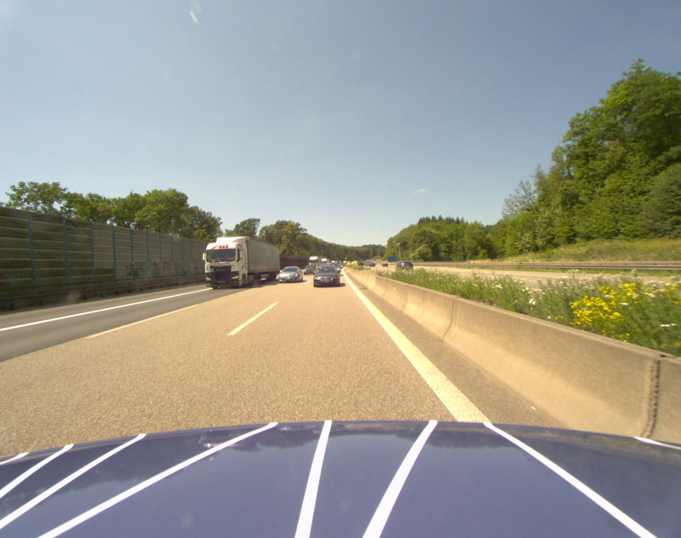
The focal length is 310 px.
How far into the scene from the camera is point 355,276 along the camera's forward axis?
3190cm

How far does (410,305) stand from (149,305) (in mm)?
12242

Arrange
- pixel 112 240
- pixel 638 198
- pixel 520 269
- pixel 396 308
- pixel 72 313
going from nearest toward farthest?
pixel 396 308 → pixel 72 313 → pixel 112 240 → pixel 638 198 → pixel 520 269

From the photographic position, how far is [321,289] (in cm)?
1946

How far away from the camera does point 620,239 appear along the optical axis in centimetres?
3123

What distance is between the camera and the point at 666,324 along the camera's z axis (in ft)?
9.41

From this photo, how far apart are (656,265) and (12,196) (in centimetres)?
7755

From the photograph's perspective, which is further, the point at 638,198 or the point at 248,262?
the point at 638,198

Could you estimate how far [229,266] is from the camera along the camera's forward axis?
22.2m

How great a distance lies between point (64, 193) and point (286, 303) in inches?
2231

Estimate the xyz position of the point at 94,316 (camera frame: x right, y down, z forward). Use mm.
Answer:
(-9521, 1816, 11596)

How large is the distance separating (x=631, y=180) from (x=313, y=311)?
37.7 m

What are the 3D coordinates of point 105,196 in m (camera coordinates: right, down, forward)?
(-48.87, -14.91, 62.18)

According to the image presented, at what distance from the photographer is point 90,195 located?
59241mm

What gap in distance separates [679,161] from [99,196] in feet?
278

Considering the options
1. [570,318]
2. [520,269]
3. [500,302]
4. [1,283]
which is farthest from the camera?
[520,269]

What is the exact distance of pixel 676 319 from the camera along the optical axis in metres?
2.74

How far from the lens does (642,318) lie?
3071 millimetres

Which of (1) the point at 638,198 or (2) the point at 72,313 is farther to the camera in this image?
(1) the point at 638,198

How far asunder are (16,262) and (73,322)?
8345 millimetres

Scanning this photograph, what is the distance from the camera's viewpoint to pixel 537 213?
162ft

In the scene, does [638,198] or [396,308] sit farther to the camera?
[638,198]

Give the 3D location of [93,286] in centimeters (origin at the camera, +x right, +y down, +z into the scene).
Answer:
(-1480, 107, 1795)
